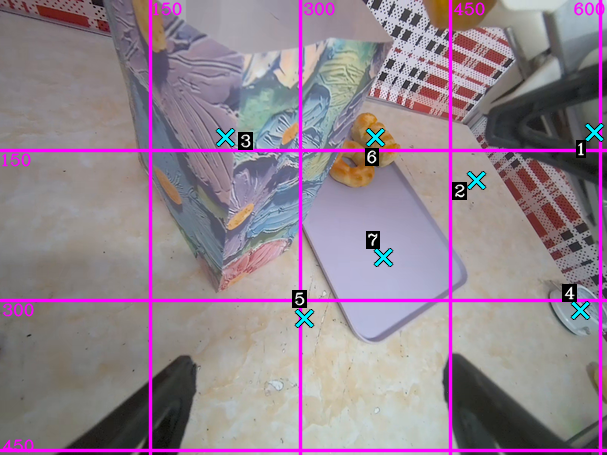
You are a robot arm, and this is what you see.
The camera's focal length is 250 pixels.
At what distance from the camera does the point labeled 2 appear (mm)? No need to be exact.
Close to 630 mm.

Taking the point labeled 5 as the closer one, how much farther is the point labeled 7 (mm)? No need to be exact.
83 mm behind.

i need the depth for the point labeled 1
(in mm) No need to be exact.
Depth: 102 mm.

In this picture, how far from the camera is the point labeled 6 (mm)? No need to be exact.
I'd estimate 497 mm.

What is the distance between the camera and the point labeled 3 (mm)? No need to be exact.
Roughly 137 mm.

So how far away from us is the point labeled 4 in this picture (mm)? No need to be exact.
The point labeled 4 sits about 442 mm away.

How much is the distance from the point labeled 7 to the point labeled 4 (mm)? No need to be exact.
Best guess: 396 mm.

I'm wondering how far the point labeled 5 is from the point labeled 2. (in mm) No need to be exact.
About 581 mm.

